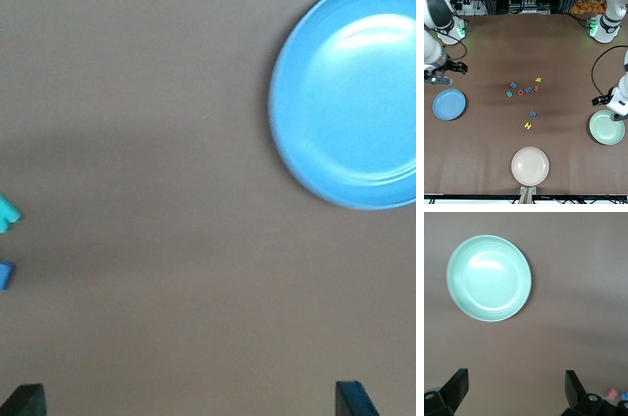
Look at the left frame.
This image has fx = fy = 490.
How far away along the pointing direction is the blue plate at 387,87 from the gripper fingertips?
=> 28.5cm
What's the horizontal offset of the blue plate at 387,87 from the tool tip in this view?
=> right 15.7cm
